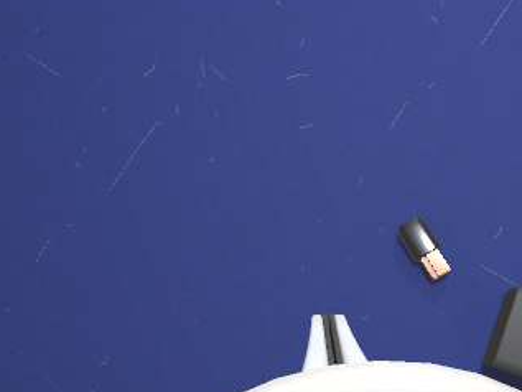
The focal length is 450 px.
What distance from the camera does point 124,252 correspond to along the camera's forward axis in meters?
0.335

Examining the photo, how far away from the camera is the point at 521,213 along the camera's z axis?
0.257 meters

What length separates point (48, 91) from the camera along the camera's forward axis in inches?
15.70

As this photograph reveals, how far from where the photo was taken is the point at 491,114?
11.05 inches

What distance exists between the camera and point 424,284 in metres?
0.262

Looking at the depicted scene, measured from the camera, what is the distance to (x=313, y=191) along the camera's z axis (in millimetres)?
303

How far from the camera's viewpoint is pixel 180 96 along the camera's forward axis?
1.175ft

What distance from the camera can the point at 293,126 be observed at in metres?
0.322

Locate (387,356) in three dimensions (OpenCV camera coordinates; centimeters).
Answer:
(7.9, 9.9, 25.6)

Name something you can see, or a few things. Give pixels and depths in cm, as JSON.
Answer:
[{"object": "plug", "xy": [424, 246], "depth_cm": 25.7}]

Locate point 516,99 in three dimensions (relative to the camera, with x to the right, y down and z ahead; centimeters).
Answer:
(16.1, -5.9, 27.9)
